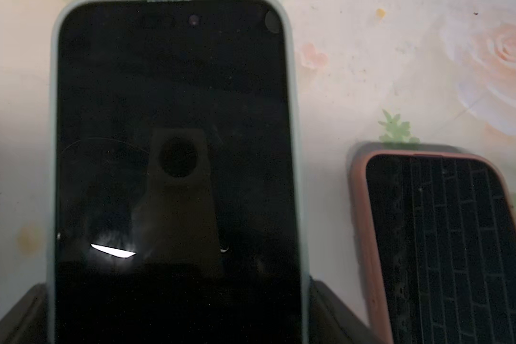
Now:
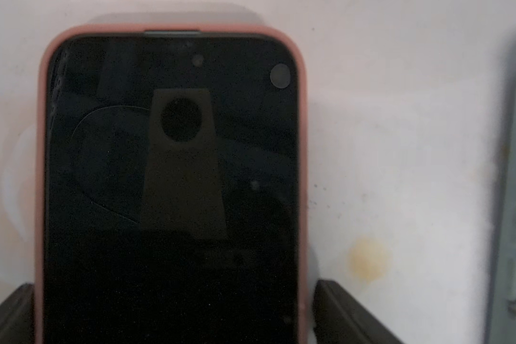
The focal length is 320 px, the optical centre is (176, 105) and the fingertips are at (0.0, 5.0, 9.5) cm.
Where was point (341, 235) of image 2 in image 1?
[11, 225]
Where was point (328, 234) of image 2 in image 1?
[0, 224]
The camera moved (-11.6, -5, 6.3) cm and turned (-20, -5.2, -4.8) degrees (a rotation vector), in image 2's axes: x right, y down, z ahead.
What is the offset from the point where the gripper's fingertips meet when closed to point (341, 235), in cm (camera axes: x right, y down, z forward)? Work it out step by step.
Match in image 1: (11, 225)
Lens distortion: small
Without the rotation = (11, 225) rotated by (20, 5.2, 4.8) degrees = (50, 94)
Disparity in x = 50 - 341 = -291 px
Pixels from centre = 50 - 176 = -126 px
Depth = (focal length * move right - pixels from centre * move ahead) / disparity = (320 * (-11.6) - (-126) * 6.3) / (-291) = (-3712 - (-793.8)) / (-291) = -2918.2 / (-291) = 10.0 cm
Right of the camera ≈ 5.2 cm
Down from the camera ≈ 3.8 cm
From the fingertips = (right, down, depth) - fingertips = (5.2, 3.8, 10.0) - (0.0, 5.0, 9.5) = (5.2, -1.2, 0.5) cm
If I closed now, would that point be between the fingertips? no
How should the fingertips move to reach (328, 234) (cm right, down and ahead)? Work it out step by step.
Match in image 1: (0, 224)
Lens distortion: small
Without the rotation = (0, 224) rotated by (20, 5.2, 4.8) degrees = (41, 93)
Disparity in x = 41 - 328 = -287 px
Pixels from centre = 41 - 176 = -135 px
Depth = (focal length * move right - pixels from centre * move ahead) / disparity = (320 * (-11.6) - (-135) * 6.3) / (-287) = (-3712 - (-850.5)) / (-287) = -2861.5 / (-287) = 10.0 cm
Right of the camera ≈ 4.7 cm
Down from the camera ≈ 3.7 cm
From the fingertips = (right, down, depth) - fingertips = (4.7, 3.7, 10.0) - (0.0, 5.0, 9.5) = (4.7, -1.3, 0.5) cm
If I closed now, would that point be between the fingertips? maybe
